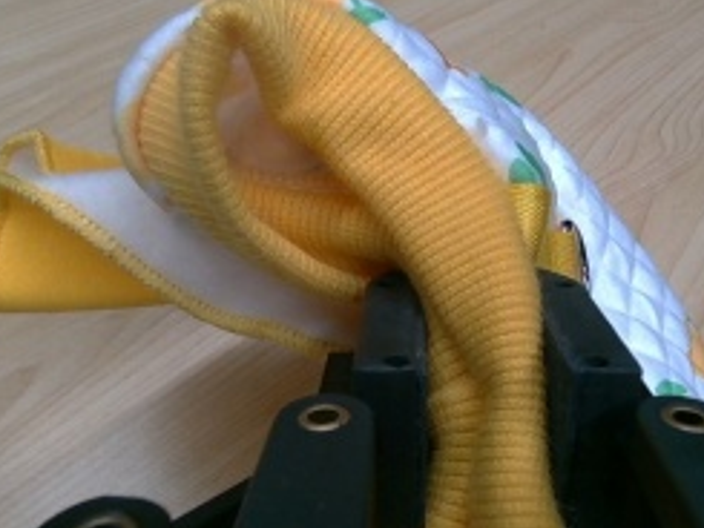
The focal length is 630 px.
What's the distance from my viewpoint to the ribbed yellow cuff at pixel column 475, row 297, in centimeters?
8.3 centimeters
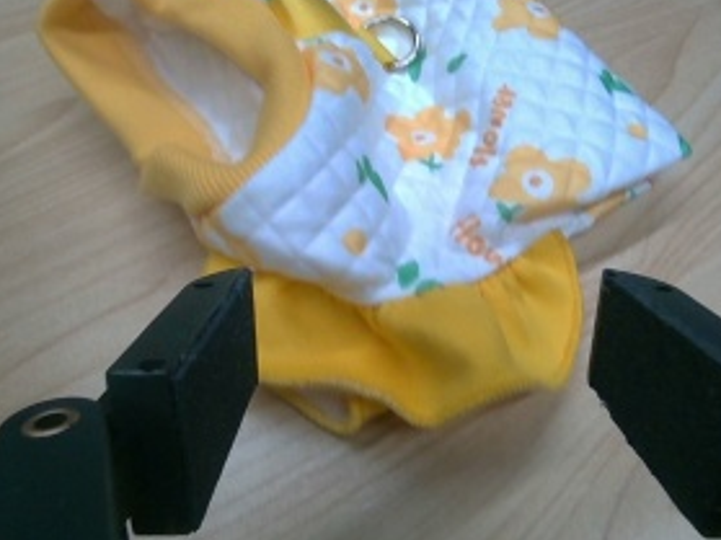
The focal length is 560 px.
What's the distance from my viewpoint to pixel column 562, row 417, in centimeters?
14.8 centimeters
